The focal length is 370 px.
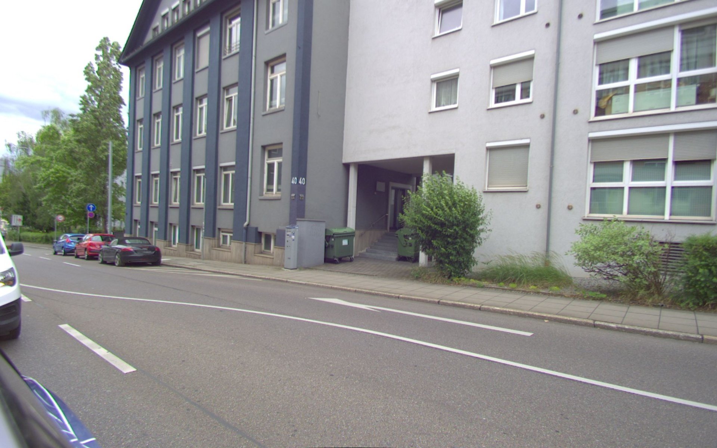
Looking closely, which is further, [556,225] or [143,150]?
[143,150]

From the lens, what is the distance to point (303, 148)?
49.5ft

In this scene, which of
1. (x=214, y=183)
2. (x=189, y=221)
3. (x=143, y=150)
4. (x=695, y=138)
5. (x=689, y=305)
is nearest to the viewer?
(x=689, y=305)

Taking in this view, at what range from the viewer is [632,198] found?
1017cm

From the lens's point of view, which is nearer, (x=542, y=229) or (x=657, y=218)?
(x=657, y=218)

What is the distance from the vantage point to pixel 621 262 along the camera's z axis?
8297mm

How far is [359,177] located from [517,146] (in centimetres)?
780

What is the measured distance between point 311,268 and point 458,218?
6.36 meters

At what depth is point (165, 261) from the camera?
19.6 meters

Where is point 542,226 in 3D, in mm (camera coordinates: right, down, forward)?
(5815, 114, 11420)

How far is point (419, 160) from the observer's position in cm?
1627

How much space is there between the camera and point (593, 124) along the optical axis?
34.8ft

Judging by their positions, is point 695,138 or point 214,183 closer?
point 695,138

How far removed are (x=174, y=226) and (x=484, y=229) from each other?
18.7 meters

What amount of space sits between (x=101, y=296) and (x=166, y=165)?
54.3 ft

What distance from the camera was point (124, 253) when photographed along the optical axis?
54.6ft

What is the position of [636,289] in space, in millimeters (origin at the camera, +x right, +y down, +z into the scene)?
(6210, 1433, 8173)

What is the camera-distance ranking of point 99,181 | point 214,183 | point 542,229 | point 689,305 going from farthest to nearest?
point 99,181 > point 214,183 > point 542,229 > point 689,305

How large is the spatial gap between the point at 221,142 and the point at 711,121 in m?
18.6

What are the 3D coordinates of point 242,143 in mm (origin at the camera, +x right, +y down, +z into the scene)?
(-5232, -3653, 17614)

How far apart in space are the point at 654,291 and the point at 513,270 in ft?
9.96

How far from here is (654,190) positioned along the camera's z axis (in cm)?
986

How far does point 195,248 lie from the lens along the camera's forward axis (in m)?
21.5
